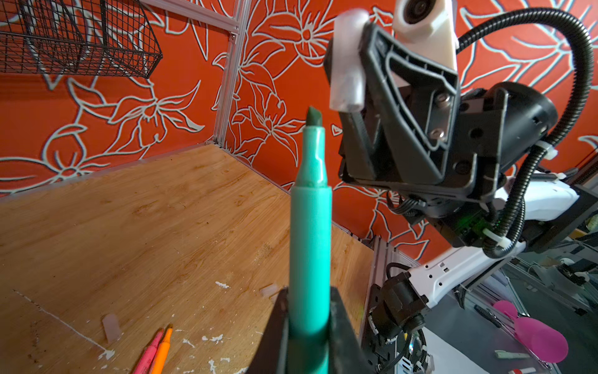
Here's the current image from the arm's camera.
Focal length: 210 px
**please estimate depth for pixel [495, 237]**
Roughly 0.185 m from the viewpoint.

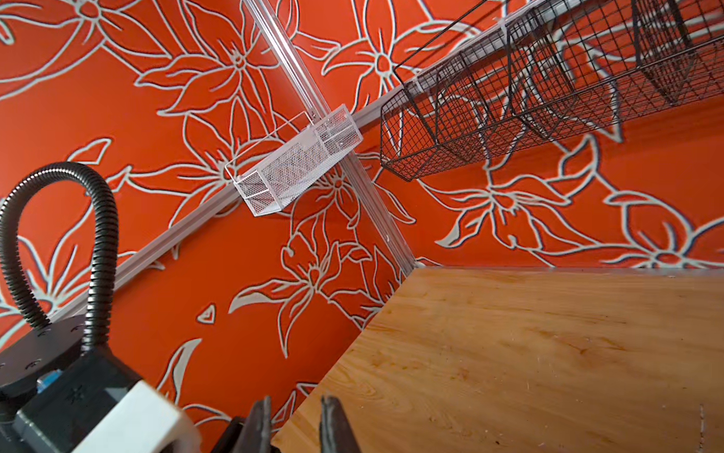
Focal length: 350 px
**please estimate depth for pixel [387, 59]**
Roughly 0.683 m from the viewpoint.

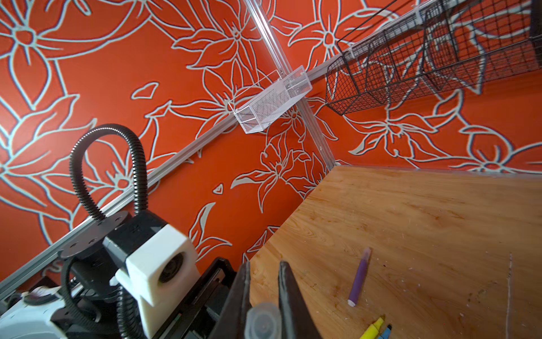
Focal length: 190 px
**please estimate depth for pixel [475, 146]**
Roughly 0.474 m from the viewpoint.

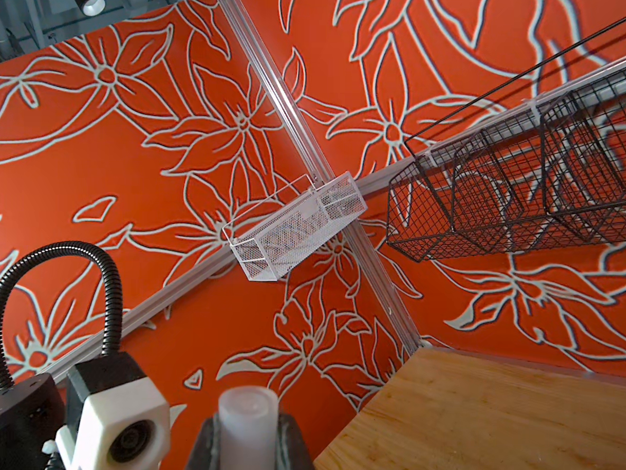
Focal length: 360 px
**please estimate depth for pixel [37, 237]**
Roughly 0.565 m from the viewpoint.

